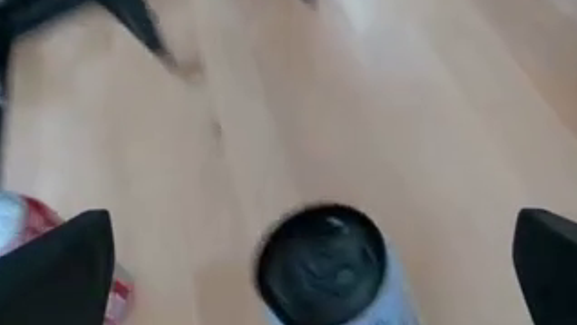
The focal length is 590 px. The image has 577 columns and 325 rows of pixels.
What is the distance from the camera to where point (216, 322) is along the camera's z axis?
1.338 ft

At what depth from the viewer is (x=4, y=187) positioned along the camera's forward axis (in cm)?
56.7

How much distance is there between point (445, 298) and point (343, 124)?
161 millimetres

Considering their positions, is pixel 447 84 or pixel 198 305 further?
pixel 447 84

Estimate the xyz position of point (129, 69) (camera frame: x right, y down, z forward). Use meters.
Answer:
(-0.164, -0.096, 0.603)

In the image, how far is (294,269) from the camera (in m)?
0.23

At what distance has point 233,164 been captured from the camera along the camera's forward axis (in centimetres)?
48.3

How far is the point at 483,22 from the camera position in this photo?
18.81 inches

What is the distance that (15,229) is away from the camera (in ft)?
1.15

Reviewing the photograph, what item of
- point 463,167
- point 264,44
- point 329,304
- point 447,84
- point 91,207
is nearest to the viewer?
point 329,304

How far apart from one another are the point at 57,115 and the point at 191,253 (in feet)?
0.84

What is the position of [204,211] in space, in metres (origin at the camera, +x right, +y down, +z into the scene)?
(-0.067, 0.038, 0.466)

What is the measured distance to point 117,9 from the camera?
0.25 m

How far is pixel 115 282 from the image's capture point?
42.3 centimetres

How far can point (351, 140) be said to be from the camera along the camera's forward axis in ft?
1.50

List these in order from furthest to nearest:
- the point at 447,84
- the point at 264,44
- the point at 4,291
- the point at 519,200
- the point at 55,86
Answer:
the point at 55,86 → the point at 264,44 → the point at 447,84 → the point at 519,200 → the point at 4,291

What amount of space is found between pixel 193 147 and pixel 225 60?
0.326 ft

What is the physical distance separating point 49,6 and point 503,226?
1.916ft

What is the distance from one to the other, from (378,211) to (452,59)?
14.3cm

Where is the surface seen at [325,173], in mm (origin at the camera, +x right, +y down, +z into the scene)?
(27, 8, 448)

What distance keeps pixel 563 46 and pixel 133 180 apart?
1.174 ft

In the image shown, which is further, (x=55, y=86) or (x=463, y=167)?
(x=55, y=86)

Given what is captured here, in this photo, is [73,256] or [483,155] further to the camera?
[483,155]
